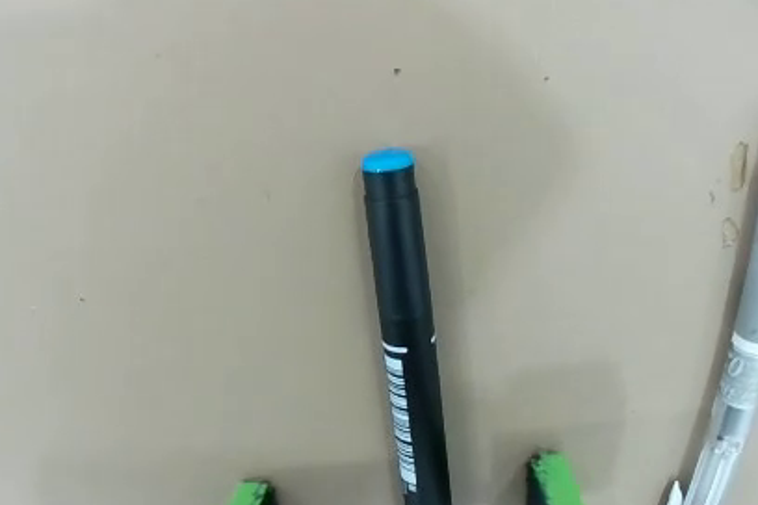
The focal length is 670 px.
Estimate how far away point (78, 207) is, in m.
0.119
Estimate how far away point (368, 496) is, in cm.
15.3
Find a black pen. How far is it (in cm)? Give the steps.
Pixel: (407, 400)
Edges: (390, 402), (441, 396)
Apparent span = sqrt((441 - 390)^2 + (402 - 396)^2) = 51 px
Real span: about 1.0 cm
Depth = focal length * real span / apparent span = 670 * 1.0 / 51 = 13.1 cm
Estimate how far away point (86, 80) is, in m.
0.109
